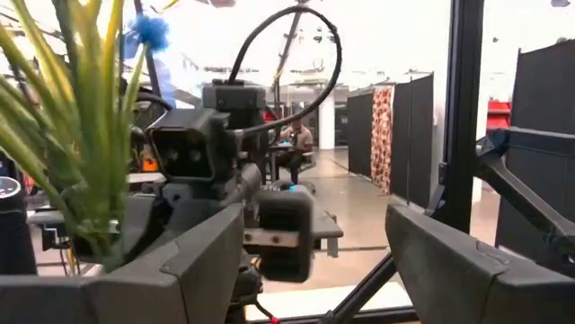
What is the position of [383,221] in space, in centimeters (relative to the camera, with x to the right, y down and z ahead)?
(109.8, 67.4, 342.7)

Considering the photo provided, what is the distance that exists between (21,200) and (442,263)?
1.46 meters

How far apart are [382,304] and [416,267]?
1.767 feet

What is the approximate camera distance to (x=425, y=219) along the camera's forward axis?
89 millimetres

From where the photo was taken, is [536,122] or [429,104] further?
[429,104]

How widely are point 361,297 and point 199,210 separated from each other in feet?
1.14

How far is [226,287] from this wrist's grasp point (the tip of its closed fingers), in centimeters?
4.1

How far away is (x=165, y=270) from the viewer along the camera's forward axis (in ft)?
0.20

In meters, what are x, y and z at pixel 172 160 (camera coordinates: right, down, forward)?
(-0.083, -0.003, 0.207)

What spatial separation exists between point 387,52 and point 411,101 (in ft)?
3.21

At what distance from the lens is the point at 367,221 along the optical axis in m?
3.43

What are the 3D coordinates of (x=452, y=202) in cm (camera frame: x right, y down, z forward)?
(24.4, 5.8, 43.5)

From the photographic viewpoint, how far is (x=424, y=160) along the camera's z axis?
12.262 ft

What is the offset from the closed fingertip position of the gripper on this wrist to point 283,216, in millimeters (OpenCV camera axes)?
(-15, 16, 89)

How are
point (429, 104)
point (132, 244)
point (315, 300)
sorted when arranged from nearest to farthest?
1. point (132, 244)
2. point (315, 300)
3. point (429, 104)

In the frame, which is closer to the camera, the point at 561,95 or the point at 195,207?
the point at 195,207

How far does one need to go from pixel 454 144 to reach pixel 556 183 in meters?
2.43

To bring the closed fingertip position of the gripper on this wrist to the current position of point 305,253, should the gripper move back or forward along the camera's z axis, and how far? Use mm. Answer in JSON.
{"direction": "forward", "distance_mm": 86}

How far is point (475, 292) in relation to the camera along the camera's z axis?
6.2 centimetres

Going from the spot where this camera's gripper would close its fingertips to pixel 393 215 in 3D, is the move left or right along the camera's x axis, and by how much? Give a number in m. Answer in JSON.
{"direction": "right", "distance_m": 0.026}

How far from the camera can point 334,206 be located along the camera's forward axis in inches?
159.73

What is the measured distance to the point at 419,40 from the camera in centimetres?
416.5

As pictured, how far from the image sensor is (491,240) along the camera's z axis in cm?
266.4

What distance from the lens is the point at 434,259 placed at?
7.7 cm

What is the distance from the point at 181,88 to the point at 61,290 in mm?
953

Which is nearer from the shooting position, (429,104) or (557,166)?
(557,166)

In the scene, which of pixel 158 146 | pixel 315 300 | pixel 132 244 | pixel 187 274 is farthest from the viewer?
pixel 315 300
